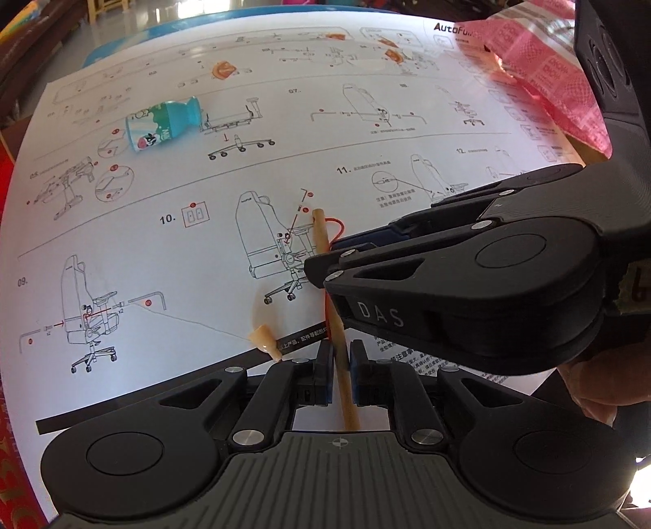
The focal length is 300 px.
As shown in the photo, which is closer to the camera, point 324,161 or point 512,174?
point 324,161

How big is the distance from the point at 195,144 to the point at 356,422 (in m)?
0.229

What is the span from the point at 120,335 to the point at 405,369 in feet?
0.524

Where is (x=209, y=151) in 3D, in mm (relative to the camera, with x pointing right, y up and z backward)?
(-99, 96, -206)

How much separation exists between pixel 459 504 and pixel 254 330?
14.5 centimetres

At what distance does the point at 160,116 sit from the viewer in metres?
0.175

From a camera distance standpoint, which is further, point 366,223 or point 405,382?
point 366,223

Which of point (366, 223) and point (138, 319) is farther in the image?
point (366, 223)

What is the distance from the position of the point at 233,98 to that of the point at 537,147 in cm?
39.2

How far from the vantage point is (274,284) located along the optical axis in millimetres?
181

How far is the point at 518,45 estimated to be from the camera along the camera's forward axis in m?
0.302

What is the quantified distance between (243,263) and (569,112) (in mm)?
442

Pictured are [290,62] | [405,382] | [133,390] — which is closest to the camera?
[405,382]

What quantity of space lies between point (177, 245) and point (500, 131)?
14.95 inches

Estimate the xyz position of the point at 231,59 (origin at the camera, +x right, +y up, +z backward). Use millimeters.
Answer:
(-118, 242, -260)

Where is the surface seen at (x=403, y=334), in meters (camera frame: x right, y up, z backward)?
(0.017, -0.015, -0.076)

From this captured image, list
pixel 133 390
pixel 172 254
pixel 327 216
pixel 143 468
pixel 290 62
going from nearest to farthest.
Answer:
pixel 143 468 < pixel 133 390 < pixel 172 254 < pixel 327 216 < pixel 290 62

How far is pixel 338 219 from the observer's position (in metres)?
0.208

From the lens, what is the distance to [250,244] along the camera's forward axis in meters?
0.187

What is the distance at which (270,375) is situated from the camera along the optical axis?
0.092 m

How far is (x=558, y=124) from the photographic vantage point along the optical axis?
0.386 metres

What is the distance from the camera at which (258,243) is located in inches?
7.40

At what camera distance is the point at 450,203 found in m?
0.143
